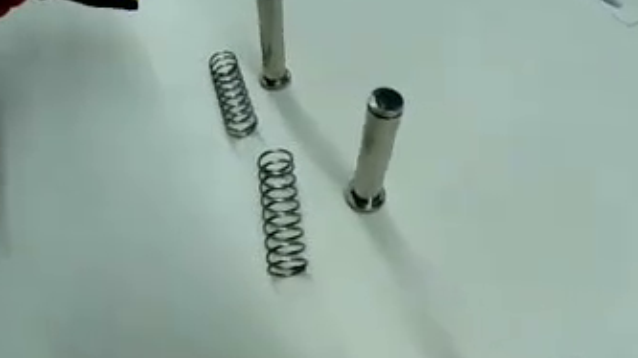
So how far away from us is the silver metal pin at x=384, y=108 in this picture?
12.1 cm

